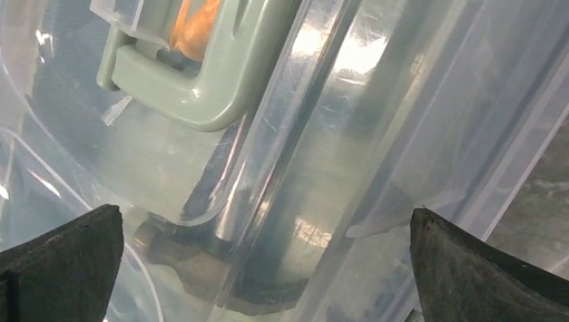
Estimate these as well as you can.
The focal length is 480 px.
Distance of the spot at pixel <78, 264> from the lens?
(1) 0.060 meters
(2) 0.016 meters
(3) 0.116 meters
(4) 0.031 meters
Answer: 3
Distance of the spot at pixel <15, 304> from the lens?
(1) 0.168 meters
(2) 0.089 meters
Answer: 2
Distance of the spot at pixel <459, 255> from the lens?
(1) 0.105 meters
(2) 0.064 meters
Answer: 1
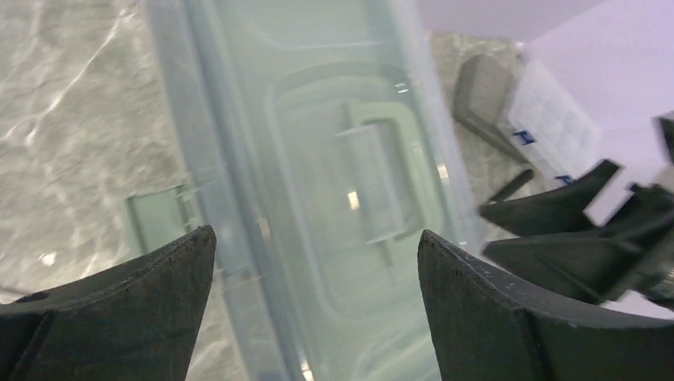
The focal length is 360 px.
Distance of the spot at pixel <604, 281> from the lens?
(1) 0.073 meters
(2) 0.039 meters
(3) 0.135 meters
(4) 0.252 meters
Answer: 4
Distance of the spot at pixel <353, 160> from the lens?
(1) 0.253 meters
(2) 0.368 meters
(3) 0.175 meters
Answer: 1
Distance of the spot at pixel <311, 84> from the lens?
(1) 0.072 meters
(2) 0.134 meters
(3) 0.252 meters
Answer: 3
